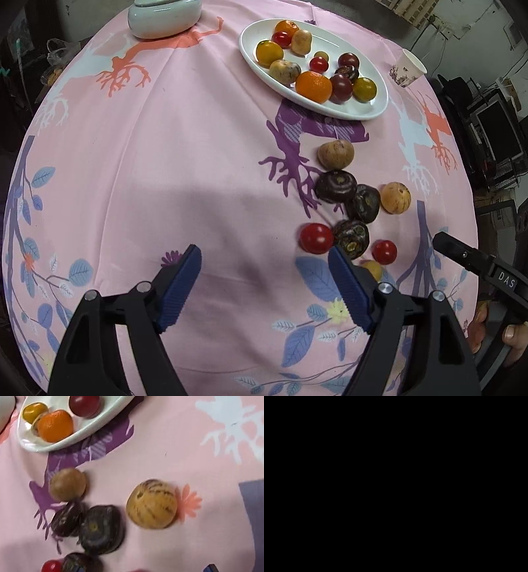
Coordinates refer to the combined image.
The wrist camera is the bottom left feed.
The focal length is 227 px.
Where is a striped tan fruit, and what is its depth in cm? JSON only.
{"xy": [152, 503], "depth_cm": 17.1}
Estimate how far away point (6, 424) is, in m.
0.415
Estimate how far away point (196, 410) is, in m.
0.210
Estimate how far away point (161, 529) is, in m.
0.196
